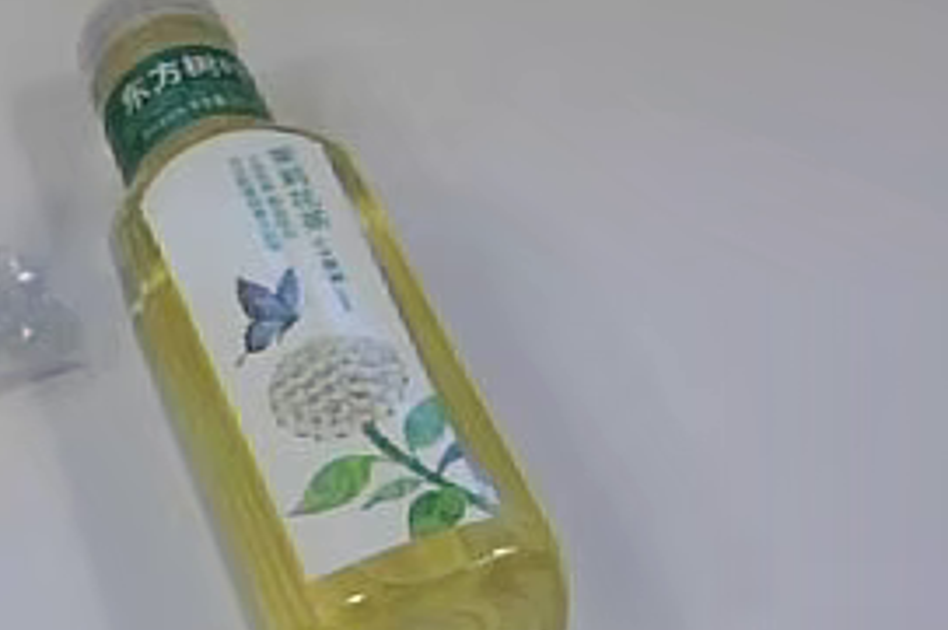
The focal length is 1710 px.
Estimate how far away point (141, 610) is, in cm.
38.8
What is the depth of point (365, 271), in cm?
36.1
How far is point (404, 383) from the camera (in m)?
0.34
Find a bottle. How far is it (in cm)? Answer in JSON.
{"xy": [393, 558], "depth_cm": 31.8}
